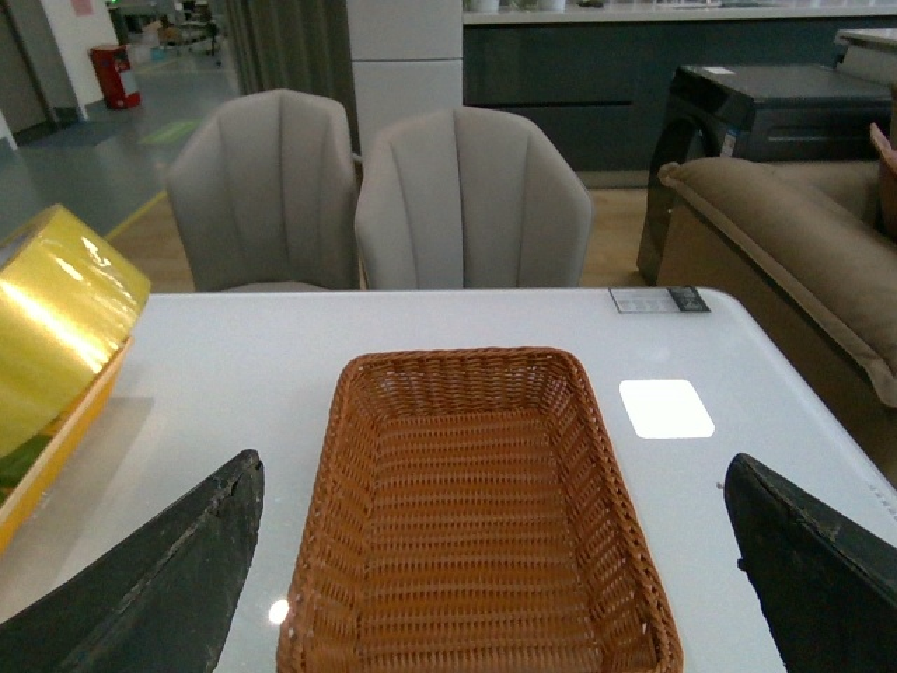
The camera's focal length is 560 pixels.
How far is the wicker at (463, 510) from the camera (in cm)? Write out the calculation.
True size: about 24.0 cm
Edges: (309, 510), (632, 510)
Size in the image = 632 - 309 = 323 px
Distance = focal length * true size / size in the image = 560 * 24.0 / 323 = 41.6 cm
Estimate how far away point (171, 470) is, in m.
0.551
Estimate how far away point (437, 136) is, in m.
1.015
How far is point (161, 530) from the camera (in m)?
0.076
